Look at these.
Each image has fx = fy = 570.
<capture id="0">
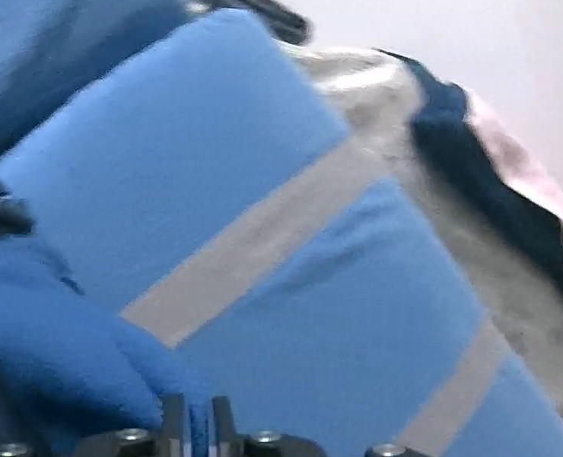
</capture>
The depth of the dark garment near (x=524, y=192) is 0.56 m.
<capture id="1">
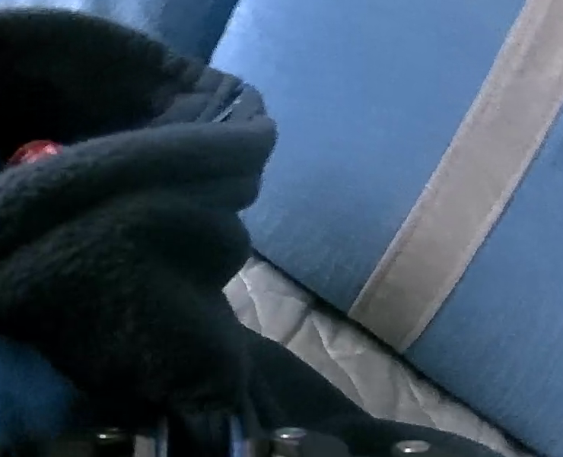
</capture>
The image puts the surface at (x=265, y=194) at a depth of 0.34 m.
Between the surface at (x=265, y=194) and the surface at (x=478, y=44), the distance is 0.15 m.
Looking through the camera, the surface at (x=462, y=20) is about 0.30 m away.
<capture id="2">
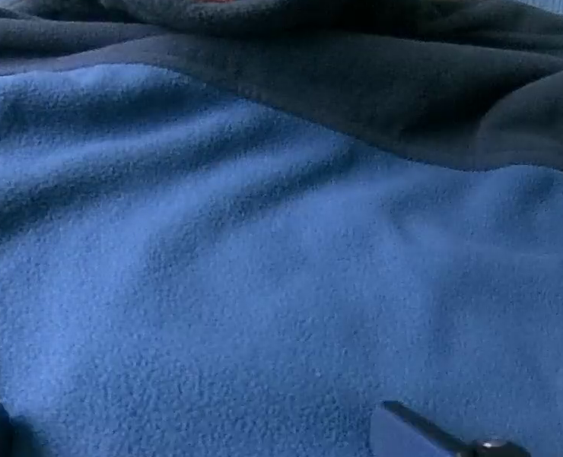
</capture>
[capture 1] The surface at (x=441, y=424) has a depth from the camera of 0.31 m.
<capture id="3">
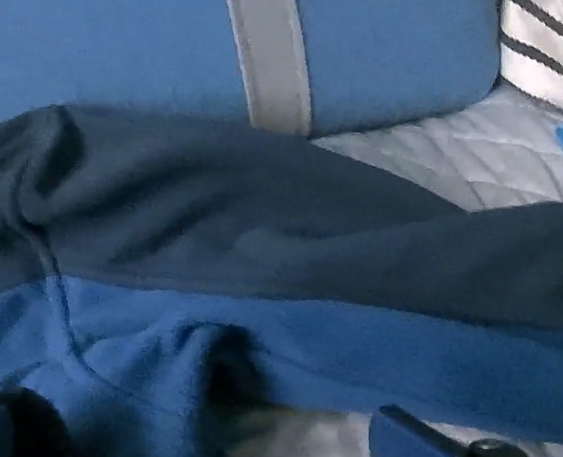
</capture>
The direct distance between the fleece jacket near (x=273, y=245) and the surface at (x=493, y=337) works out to 0.10 m.
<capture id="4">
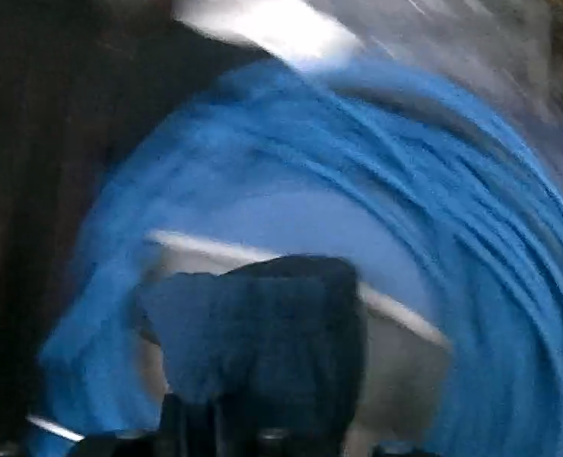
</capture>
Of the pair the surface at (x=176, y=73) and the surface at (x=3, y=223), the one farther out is the surface at (x=176, y=73).
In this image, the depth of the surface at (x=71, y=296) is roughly 0.27 m.
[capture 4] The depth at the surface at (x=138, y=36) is 0.33 m.
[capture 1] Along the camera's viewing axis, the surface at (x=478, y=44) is 0.29 m out.
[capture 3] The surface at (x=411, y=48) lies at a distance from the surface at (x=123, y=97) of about 0.19 m.
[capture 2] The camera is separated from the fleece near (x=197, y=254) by 0.18 m.
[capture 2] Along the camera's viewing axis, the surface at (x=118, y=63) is 0.23 m out.
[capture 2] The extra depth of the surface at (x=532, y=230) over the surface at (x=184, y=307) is 0.08 m.
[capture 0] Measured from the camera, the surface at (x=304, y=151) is 0.46 m away.
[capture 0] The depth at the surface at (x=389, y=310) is 0.45 m.
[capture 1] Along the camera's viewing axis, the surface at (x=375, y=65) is 0.31 m out.
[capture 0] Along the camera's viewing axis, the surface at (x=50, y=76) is 0.42 m out.
